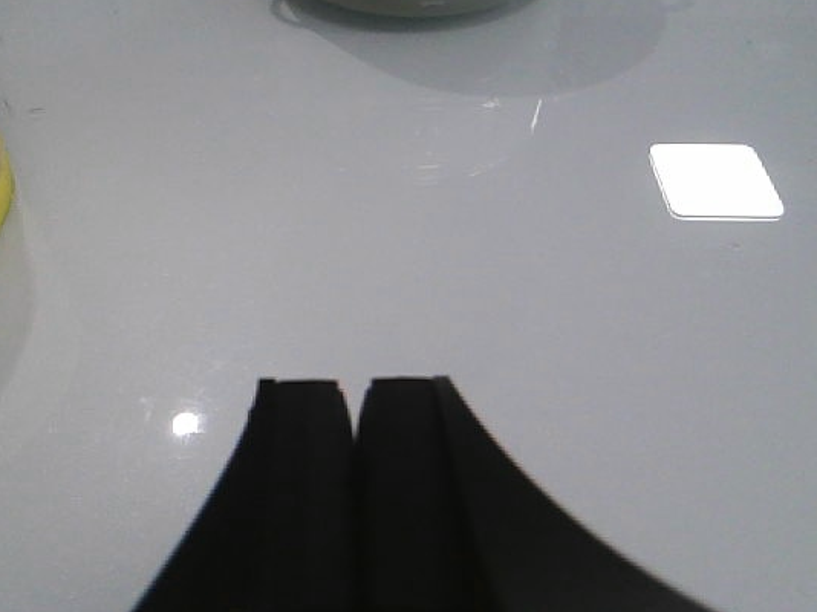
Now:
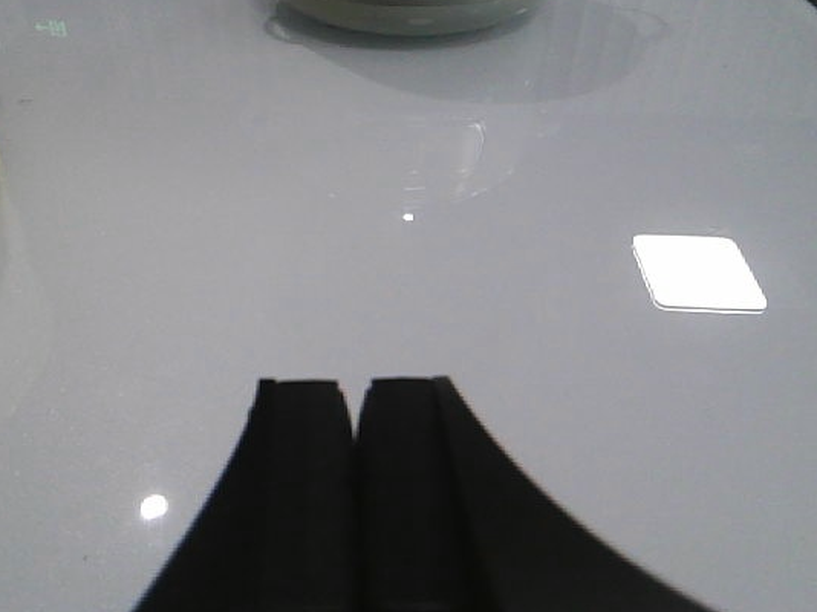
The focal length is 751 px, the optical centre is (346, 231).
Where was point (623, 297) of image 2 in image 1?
[636, 327]
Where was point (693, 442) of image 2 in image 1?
[700, 490]
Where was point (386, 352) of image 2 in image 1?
hidden
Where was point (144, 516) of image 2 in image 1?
hidden
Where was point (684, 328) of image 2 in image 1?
[695, 361]
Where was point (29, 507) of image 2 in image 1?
[75, 572]
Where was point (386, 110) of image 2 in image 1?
[398, 109]
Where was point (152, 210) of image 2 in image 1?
[170, 237]
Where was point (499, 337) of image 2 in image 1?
[513, 376]
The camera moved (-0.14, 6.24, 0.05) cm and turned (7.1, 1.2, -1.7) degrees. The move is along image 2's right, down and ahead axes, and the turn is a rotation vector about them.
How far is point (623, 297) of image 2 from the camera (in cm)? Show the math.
In image 1: (636, 327)
Lens distortion: small
Corrected for the turn = (636, 327) rotated by (-7.1, -1.2, 1.7) degrees = (621, 431)
Parallax in y = 431 - 297 = 134 px
Pixels from centre = 431 - 231 = 200 px
Depth = (focal length * move down - pixels from centre * move ahead) / parallax = (751 * 6.24 - 200 * 0.05) / 134 = (4686.24 - 10) / 134 = 4676.24 / 134 = 34.9 cm
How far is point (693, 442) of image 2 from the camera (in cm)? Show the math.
In image 1: (700, 490)
Lens distortion: small
Corrected for the turn = (700, 490) rotated by (-7.1, -1.2, 1.7) degrees = (690, 607)
Parallax in y = 607 - 442 = 165 px
Pixels from centre = 607 - 231 = 376 px
Depth = (focal length * move down - pixels from centre * move ahead) / parallax = (751 * 6.24 - 376 * 0.05) / 165 = (4686.24 - 18.8) / 165 = 4667.44 / 165 = 28.3 cm
